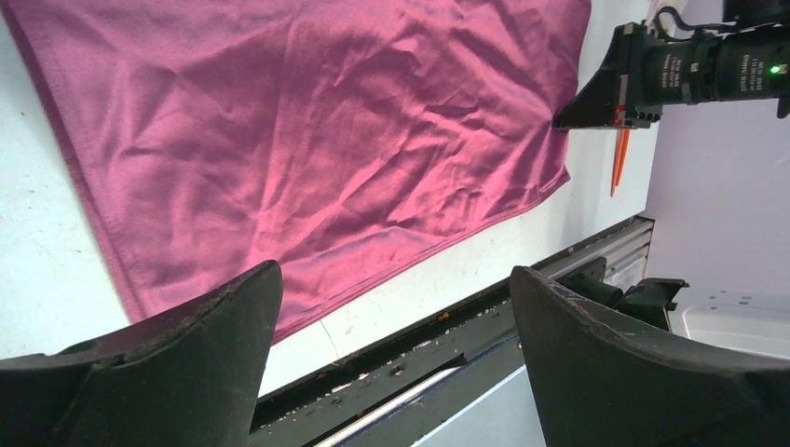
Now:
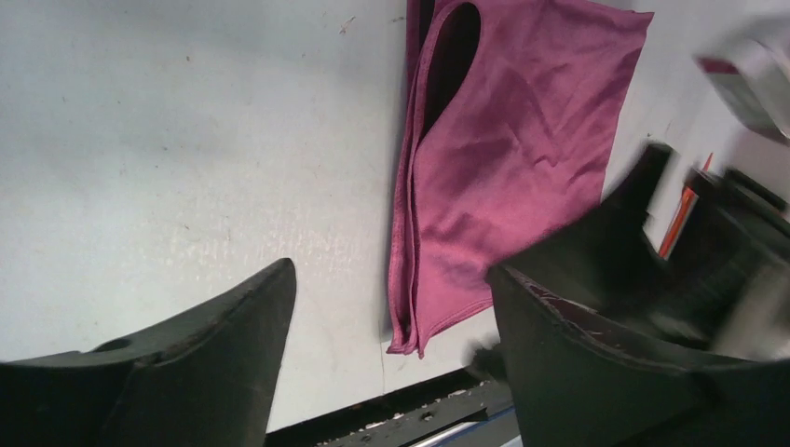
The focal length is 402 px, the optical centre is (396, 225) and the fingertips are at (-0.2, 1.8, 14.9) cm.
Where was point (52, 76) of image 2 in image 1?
out of view
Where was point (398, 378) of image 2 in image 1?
[349, 341]
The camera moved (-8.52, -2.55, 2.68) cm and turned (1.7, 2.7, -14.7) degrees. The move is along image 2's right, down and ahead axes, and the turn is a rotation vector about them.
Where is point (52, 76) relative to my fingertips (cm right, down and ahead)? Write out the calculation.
Match in image 1: out of view, so can't triangulate
Estimated depth ≈ 13.6 cm
Right of the camera ≈ -11.8 cm
Down from the camera ≈ -5.1 cm
Offset = (right, down, depth) − fingertips = (-11.8, -5.1, 13.6) − (-0.2, 1.8, 14.9) = (-11.6, -6.9, -1.3) cm
Between the fingers? no
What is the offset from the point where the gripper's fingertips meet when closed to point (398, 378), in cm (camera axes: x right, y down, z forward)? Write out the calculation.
Match in image 1: (349, 341)
Lens distortion: small
With the camera's turn undone = (349, 341) rotated by (-1.7, -2.7, 14.7) degrees = (299, 336)
Parallax in x = 299 − 398 = -99 px
Pixels from centre = 299 − 396 = -97 px
Depth = (focal length × move right − pixels from centre × move ahead) / parallax = (402 × (-8.52) − (-97) × 2.68) / (-99) = (-3425.04 − (-259.96)) / (-99) = -3165.08 / (-99) = 32.0 cm
Right of the camera = (x − centre x) × depth / focal length = (398 − 396) × 32.0 / 402 = 0.2 cm
Down from the camera = (y − centre y) × depth / focal length = (378 − 225) × 32.0 / 402 = 12.2 cm
Offset = (right, down, depth) − fingertips = (0.2, 12.2, 32.0) − (-0.2, 1.8, 14.9) = (0.4, 10.4, 17.1) cm
Between the fingers? no
